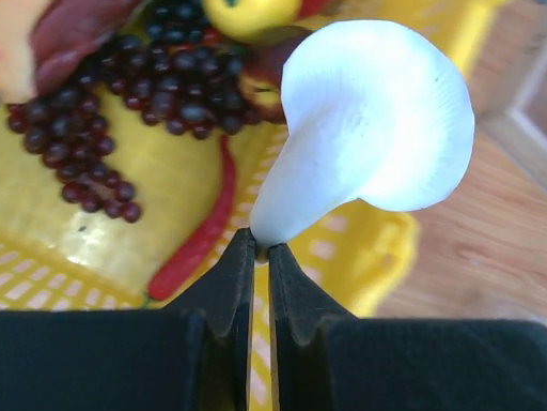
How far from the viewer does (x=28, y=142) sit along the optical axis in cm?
31.0

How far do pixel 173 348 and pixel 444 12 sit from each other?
0.840ft

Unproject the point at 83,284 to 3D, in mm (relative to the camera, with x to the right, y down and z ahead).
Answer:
(-160, 66, 349)

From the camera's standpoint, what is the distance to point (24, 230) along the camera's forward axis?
0.35 metres

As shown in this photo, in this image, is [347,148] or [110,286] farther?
[110,286]

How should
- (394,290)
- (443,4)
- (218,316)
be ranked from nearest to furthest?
1. (218,316)
2. (443,4)
3. (394,290)

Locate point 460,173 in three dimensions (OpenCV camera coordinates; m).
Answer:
(0.055, -0.009, 0.124)

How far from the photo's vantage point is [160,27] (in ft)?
1.16

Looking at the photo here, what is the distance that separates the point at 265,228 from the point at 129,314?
96 millimetres

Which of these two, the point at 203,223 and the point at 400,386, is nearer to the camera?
the point at 400,386

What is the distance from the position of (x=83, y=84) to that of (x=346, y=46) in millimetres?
269

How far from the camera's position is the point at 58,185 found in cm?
35.9

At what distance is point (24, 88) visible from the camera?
0.962ft

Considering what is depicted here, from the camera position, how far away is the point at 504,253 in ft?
1.67

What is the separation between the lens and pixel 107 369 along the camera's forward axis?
32 mm

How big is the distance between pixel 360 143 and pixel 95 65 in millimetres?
290

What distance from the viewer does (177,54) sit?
0.34m

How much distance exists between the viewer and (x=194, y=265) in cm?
37.0

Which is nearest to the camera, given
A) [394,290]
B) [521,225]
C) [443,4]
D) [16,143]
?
[443,4]

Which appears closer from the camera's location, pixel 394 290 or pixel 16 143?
pixel 16 143

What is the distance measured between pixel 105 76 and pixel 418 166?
0.30 meters

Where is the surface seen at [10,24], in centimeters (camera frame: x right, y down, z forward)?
(-17.6, -12.1, 26.8)

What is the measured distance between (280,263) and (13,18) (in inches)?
10.72
